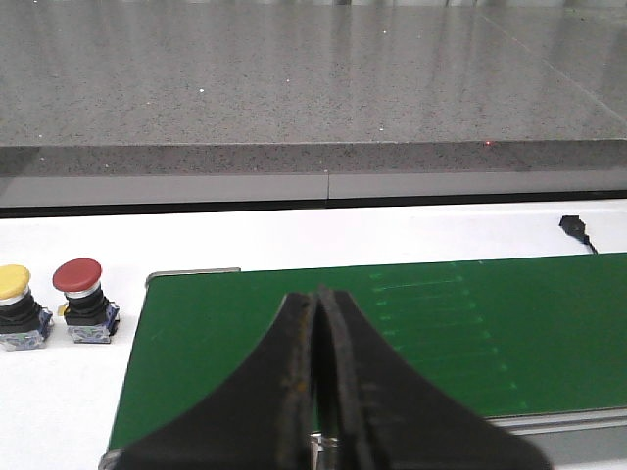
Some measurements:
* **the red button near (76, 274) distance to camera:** 40.2 centimeters
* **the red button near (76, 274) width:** 3.7 centimeters
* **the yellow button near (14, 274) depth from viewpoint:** 40.1 centimeters
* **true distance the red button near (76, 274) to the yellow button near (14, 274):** 5.1 centimeters
